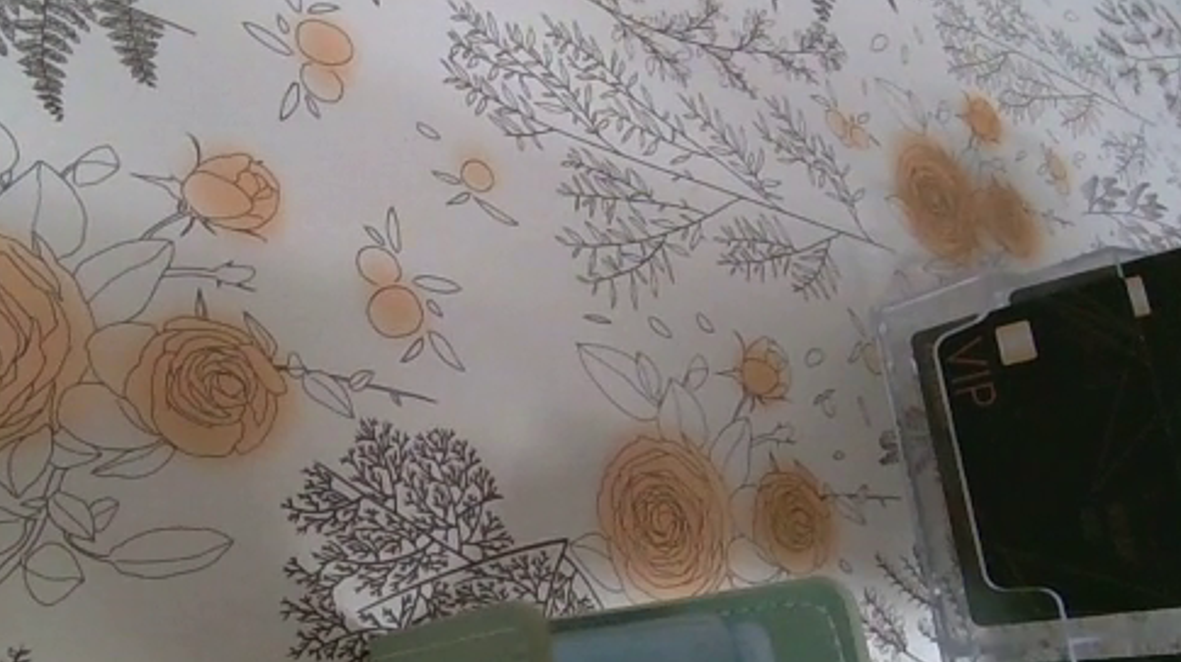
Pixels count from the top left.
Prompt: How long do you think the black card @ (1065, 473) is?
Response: 84 mm

